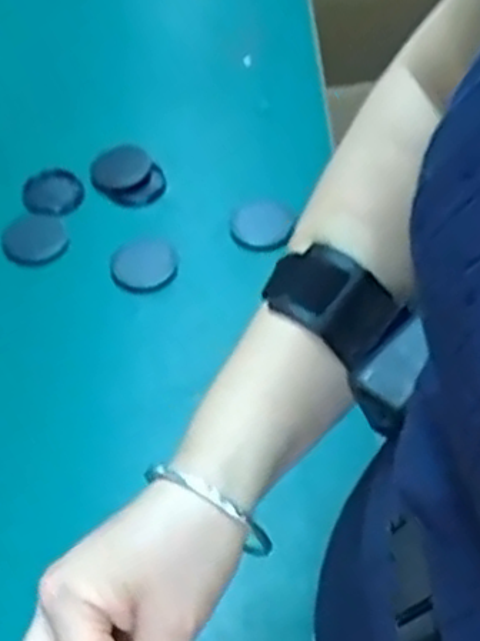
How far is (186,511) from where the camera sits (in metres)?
0.35

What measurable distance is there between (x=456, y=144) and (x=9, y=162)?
2.471 ft

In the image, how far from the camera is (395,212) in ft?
1.29

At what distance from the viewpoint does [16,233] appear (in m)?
0.77

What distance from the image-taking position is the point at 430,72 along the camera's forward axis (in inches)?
16.14

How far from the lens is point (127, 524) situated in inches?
13.83

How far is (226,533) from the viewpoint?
350 mm

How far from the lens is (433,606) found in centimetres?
29.0

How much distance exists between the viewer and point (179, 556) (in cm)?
34.3

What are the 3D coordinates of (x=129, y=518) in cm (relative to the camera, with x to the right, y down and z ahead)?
(-4.3, 7.8, 35.4)

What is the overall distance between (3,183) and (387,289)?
0.61m

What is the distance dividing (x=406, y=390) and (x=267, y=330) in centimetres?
6.5

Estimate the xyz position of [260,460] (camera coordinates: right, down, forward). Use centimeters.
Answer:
(0.8, 5.6, 36.6)

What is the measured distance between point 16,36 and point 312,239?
28.98 inches

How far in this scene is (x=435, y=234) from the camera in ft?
0.79

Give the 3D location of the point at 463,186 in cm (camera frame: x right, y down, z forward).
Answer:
(5.5, -3.2, 23.5)

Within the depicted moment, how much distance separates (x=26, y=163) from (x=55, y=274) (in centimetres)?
23.6

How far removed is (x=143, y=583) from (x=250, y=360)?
0.339 ft
